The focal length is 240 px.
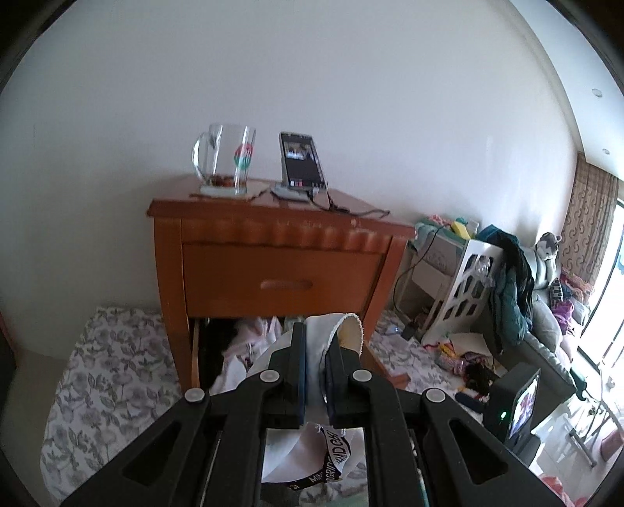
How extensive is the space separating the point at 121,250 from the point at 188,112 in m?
0.495

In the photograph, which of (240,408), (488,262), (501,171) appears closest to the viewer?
(240,408)

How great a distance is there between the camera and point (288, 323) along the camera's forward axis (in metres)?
0.510

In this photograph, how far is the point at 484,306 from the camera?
0.911 metres

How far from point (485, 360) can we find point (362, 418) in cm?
103.6

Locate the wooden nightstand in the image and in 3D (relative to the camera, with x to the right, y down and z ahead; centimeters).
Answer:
(273, 242), at (-6.0, -4.1, 38.3)

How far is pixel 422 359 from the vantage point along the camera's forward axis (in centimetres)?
78.9

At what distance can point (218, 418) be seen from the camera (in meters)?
0.064

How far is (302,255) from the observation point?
41.4 cm

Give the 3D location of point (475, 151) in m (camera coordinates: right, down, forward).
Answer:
(0.795, -0.564, 0.854)

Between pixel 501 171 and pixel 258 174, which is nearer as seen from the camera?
pixel 258 174

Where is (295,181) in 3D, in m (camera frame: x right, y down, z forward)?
(-0.027, -0.148, 0.389)

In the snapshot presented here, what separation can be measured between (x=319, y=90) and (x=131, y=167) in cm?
62.9

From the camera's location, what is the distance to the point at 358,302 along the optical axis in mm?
514

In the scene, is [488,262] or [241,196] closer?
[241,196]

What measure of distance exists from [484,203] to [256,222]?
1.248m

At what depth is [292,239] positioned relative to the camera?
390 millimetres

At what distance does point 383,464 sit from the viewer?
41mm
